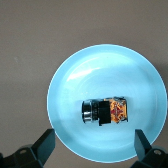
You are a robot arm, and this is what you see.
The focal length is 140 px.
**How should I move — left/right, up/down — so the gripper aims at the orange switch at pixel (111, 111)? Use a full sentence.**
In the plane normal to the approach direction, the tool must move to align with the orange switch at pixel (111, 111) by 1 inch right and 1 inch up.

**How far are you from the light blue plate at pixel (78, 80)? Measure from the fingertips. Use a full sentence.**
The distance separating the light blue plate at pixel (78, 80) from the fingertips is 4 inches.

